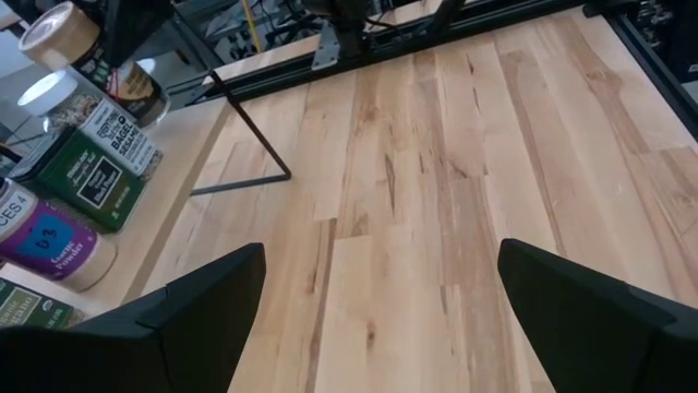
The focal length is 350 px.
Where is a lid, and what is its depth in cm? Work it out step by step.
Position in the image: (55, 87)
Edges: (26, 110), (69, 76)
Size in the image = √((69 - 26)² + (110 - 76)²) = 55 px
True size ≈ 4.2 cm
Depth = focal length × true size / size in the image = 350 × 4.2 / 55 = 26.7 cm
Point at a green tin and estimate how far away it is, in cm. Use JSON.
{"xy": [69, 170], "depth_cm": 27.4}
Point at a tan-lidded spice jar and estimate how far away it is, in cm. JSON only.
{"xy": [61, 38], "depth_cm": 30.1}
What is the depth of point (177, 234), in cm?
52.0
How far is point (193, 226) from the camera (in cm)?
51.7
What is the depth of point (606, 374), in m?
0.068
